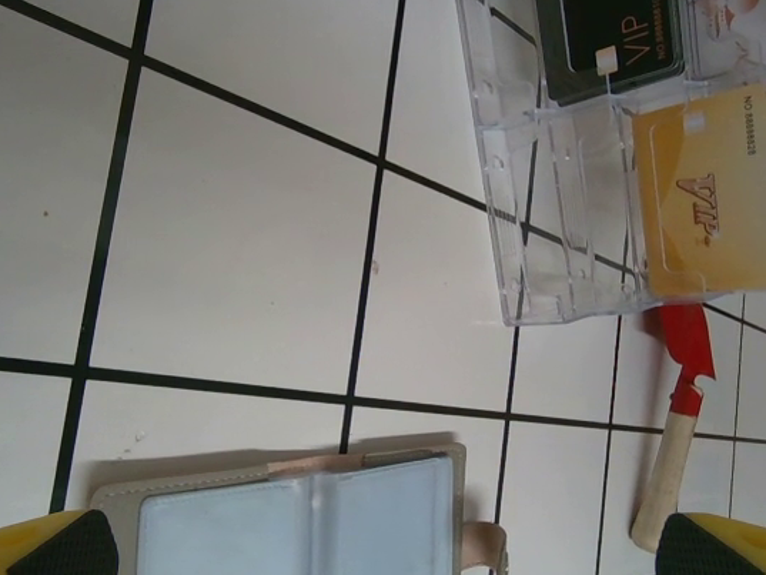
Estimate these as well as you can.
How far ahead of the fingertips is the red wooden-handled scoop, measured along the gripper's pointing direction?
=> Roughly 9.9 in ahead of the tips.
which way to nudge the arm for the red wooden-handled scoop, left or right
=> Right for the red wooden-handled scoop.
